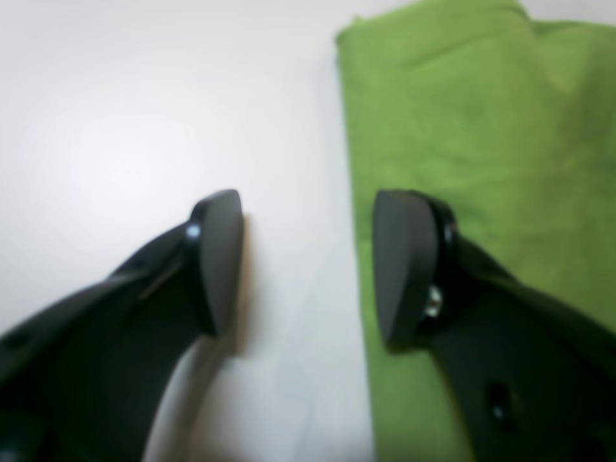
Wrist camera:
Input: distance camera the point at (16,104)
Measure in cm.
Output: 11.1 cm
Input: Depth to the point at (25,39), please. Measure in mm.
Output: 115 mm
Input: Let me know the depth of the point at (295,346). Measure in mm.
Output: 108 mm
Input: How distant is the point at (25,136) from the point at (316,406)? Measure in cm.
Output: 12.3 cm
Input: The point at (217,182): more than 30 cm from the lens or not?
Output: nope
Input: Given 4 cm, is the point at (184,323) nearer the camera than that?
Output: nope
